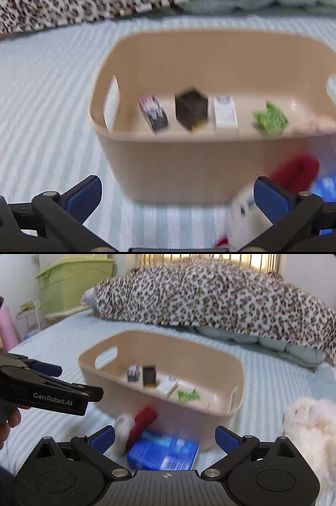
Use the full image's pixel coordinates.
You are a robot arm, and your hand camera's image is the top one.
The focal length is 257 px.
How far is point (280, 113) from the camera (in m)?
0.350
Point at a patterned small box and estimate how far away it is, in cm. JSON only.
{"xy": [153, 112], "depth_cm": 34.6}
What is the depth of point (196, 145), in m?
0.185
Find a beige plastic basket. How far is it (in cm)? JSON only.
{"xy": [233, 165], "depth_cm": 20.3}
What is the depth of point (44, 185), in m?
0.281
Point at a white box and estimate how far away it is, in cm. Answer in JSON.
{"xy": [225, 111], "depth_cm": 36.5}
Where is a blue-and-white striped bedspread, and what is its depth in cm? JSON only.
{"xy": [7, 106], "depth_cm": 39.7}
